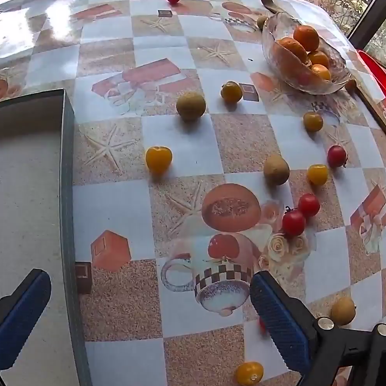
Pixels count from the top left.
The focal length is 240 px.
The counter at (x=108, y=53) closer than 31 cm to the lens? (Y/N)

Y.

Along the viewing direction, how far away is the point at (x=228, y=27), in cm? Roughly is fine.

It's about 28 cm away.

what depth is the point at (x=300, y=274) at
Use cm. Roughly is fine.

19 cm from the camera.

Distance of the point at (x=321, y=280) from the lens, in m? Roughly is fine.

0.20 m.

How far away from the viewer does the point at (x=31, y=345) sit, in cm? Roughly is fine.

Roughly 13 cm.

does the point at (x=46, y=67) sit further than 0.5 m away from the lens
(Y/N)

N.

